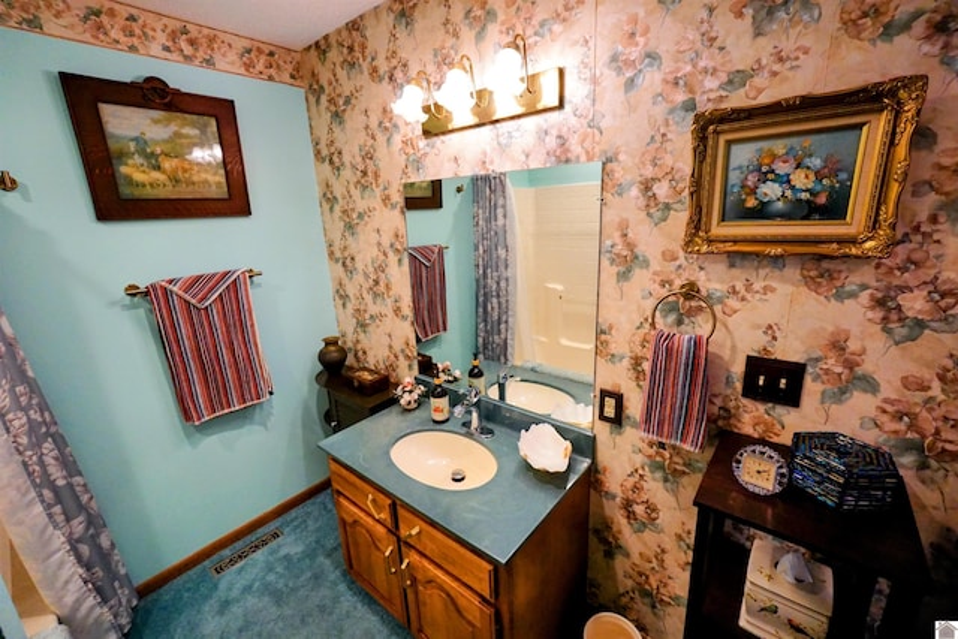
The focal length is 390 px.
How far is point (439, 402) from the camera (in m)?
1.689
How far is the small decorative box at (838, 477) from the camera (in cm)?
84.5
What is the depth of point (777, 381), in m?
1.020
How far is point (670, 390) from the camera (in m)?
1.087
